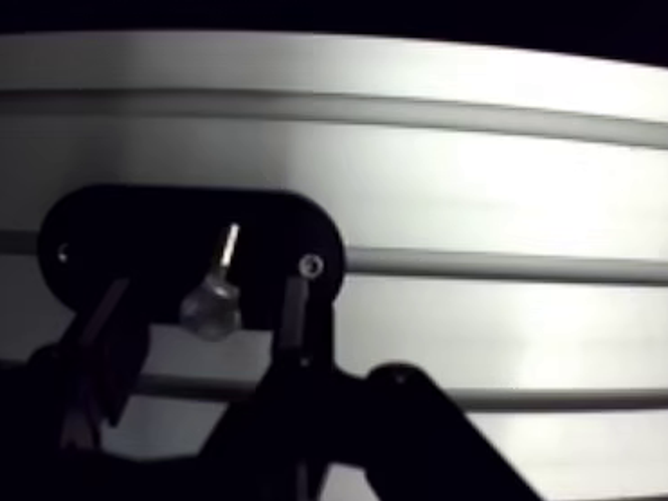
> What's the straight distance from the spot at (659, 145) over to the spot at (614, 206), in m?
Around 0.030 metres, point to point.
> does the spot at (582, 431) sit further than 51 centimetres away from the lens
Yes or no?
No
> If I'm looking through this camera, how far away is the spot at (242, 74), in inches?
Looks like 8.6 inches.
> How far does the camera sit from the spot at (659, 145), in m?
It's 0.227 metres away.
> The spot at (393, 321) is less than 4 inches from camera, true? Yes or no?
No
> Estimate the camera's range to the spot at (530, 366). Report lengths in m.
Around 0.240 metres.
